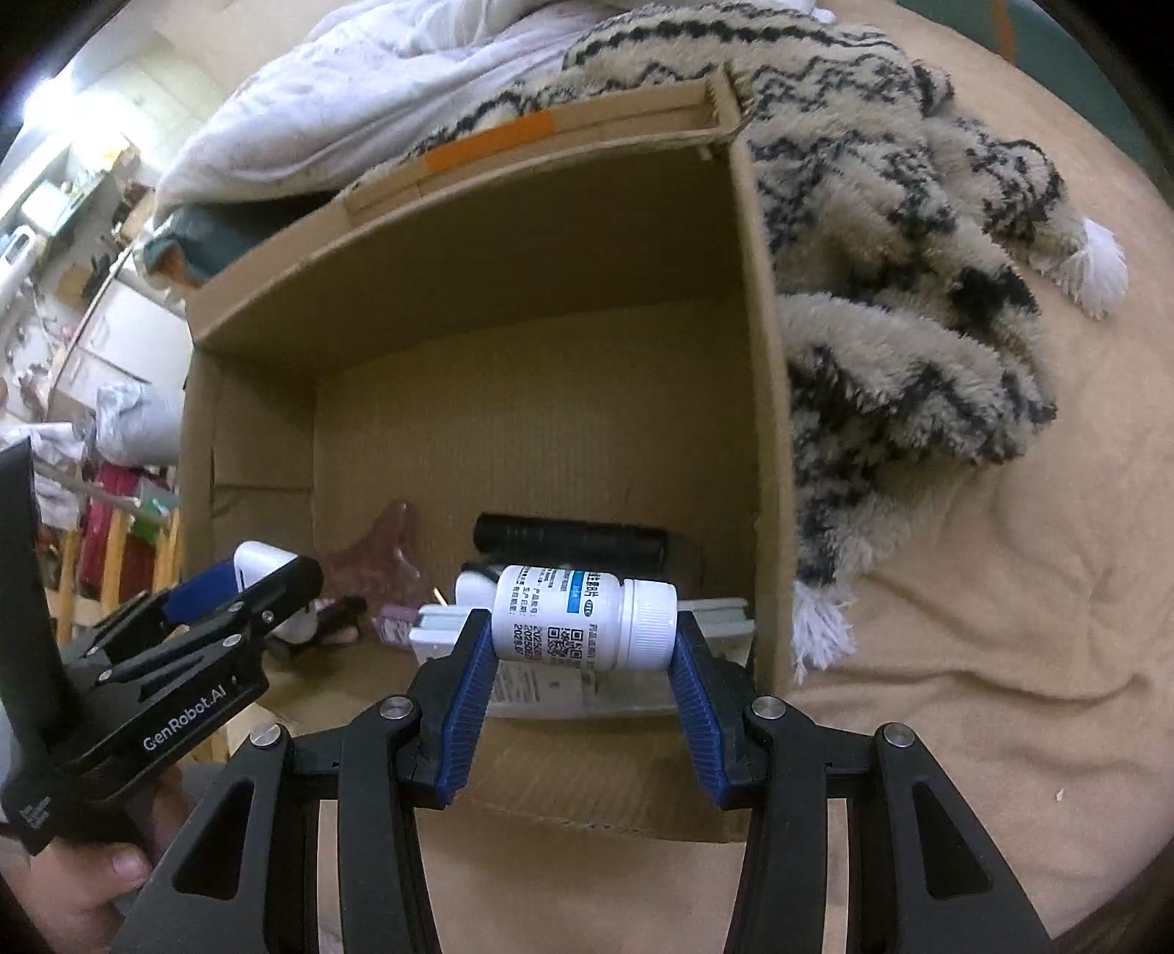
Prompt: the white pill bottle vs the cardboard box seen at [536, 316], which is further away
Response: The cardboard box

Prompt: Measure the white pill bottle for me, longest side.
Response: 4.6 cm

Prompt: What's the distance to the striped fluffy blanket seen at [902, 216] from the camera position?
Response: 12.3 cm

